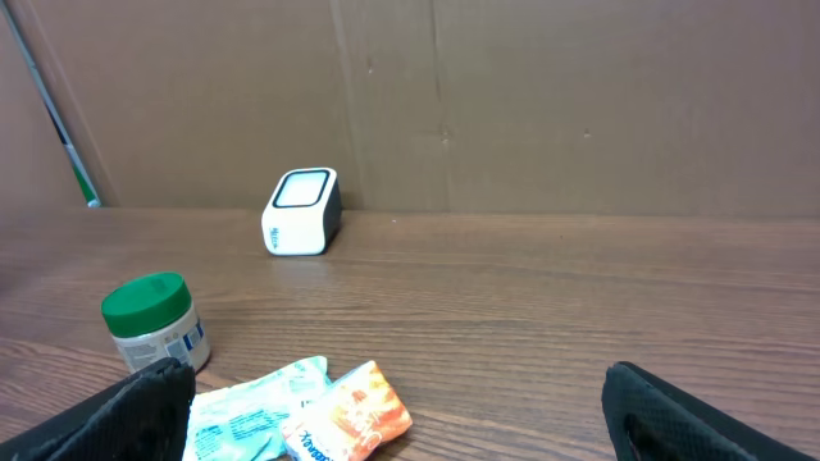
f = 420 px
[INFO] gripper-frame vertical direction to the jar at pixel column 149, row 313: Down.
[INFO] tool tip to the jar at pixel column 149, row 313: 32.3 cm.
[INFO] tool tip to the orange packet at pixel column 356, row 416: 20.3 cm.
